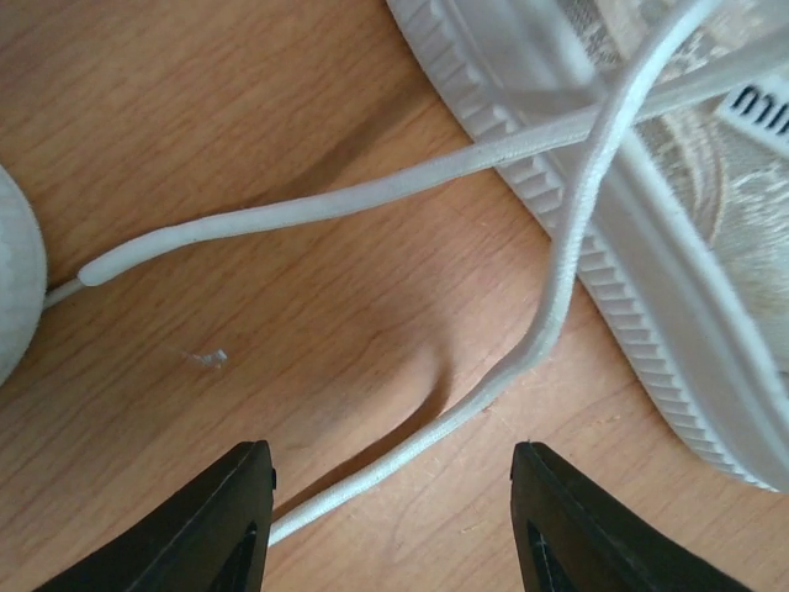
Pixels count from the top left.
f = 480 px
Input: How far is the shoe near 683,271 from the end effector fingertips?
Options: 1.1 centimetres | 2.0 centimetres | 3.8 centimetres | 7.2 centimetres
Output: 7.2 centimetres
Input: The small printed tongue label: how far in front of the fingers, along the direction the hand points? In centimetres, please.
Output: 1.5 centimetres.
Input: How far must the arm move sideways so the gripper is aligned with the small printed tongue label?
Options: 6.1 centimetres to the left | 6.1 centimetres to the right
Output: 6.1 centimetres to the right
Input: Looking at the wrist feed, should the fingers be moved up or down to point at the small printed tongue label?
Options: up | down
Output: up
